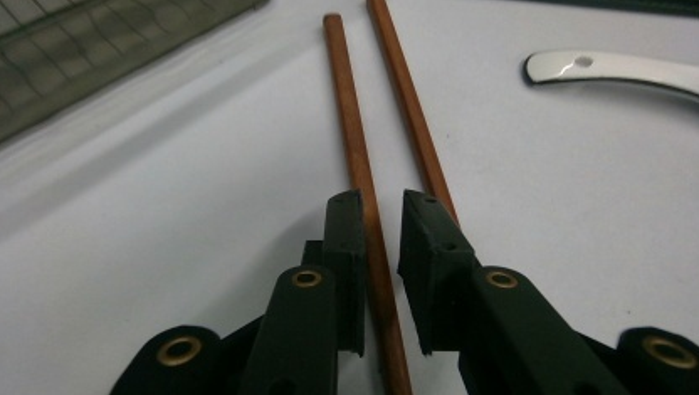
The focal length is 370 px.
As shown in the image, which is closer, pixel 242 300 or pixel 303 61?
pixel 242 300

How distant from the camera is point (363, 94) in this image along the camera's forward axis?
14.3 cm

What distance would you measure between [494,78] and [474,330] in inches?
4.72

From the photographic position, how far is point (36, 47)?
0.135 m

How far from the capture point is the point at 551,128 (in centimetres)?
14.3

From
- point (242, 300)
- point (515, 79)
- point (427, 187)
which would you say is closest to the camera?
point (242, 300)

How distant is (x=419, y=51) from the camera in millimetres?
155

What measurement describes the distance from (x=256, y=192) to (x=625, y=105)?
0.507 ft

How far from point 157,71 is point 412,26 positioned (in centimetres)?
10.8

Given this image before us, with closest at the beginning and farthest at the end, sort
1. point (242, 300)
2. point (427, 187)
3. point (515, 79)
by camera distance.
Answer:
1. point (242, 300)
2. point (427, 187)
3. point (515, 79)

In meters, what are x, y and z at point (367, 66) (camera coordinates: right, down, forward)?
(0.007, -0.054, 0.150)

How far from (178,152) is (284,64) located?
5.4 centimetres

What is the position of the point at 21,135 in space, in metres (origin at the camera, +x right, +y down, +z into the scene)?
(-0.111, -0.021, 0.122)

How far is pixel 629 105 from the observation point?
152 millimetres

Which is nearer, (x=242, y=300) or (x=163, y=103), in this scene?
(x=242, y=300)

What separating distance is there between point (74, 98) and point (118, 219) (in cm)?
4.8

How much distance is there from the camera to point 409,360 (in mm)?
96

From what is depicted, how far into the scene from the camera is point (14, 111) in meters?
0.115

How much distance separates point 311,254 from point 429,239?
0.087 feet

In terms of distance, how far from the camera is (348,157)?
130 mm

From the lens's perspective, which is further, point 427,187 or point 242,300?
point 427,187

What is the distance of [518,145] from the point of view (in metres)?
0.139

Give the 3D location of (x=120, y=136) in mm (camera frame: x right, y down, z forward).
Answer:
(-81, -21, 128)
